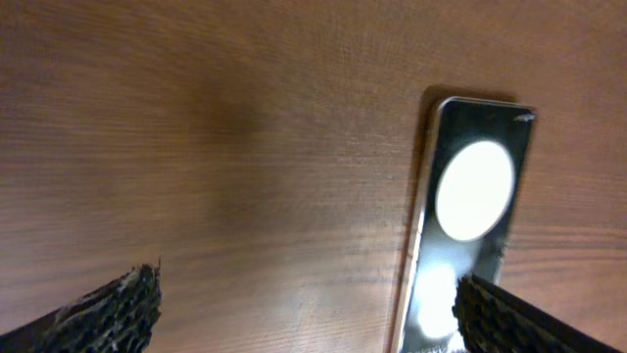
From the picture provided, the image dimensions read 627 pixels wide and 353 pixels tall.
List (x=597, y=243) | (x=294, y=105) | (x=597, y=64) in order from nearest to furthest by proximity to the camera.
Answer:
1. (x=294, y=105)
2. (x=597, y=64)
3. (x=597, y=243)

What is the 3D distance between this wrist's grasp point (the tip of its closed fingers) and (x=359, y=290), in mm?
79

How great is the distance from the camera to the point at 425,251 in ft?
0.56

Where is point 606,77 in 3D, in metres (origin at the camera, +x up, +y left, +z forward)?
(0.066, -0.195, 0.210)

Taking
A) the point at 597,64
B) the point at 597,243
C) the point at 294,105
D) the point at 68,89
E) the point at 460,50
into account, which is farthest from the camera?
the point at 597,243

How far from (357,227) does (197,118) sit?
89 mm

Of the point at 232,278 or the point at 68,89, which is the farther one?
the point at 232,278

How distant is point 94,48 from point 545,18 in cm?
21.8

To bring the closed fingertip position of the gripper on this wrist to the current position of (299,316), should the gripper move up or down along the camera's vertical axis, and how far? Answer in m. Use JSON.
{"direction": "down", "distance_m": 0.034}

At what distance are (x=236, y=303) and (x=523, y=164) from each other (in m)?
0.17

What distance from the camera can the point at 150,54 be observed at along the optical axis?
0.349ft

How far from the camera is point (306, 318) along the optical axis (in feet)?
0.51

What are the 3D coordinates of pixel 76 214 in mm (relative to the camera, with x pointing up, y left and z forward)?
(-13, 81, 108)

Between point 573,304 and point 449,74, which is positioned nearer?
point 449,74

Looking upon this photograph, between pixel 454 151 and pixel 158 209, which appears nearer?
pixel 158 209

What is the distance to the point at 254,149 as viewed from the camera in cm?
12.8

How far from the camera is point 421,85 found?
153 millimetres

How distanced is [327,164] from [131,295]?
89 mm

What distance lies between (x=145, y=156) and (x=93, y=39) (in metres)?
0.04

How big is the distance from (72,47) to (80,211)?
0.05 m

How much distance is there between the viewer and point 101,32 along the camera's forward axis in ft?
0.33

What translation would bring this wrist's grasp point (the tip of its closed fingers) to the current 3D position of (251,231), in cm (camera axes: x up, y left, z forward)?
(1.0, 2.6, 4.0)

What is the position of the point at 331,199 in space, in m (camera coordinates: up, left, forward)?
(-0.010, -0.008, 0.147)

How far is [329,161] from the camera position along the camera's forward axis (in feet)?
0.47

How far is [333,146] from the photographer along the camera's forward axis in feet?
0.47

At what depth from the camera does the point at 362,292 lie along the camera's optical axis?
16.7cm

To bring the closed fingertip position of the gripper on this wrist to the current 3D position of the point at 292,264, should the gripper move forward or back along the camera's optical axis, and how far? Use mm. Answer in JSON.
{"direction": "forward", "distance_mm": 51}
